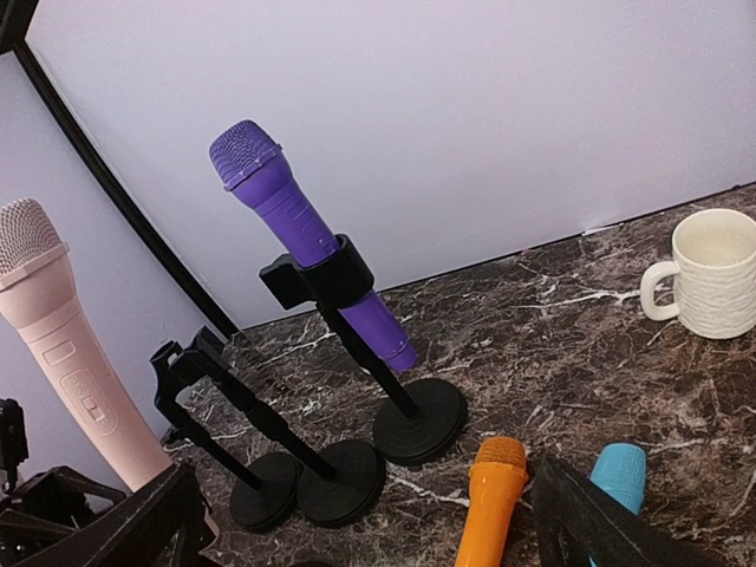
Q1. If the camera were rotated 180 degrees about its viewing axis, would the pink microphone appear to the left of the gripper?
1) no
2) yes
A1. 1

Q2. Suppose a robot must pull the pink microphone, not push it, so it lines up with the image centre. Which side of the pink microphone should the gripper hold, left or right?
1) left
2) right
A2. 2

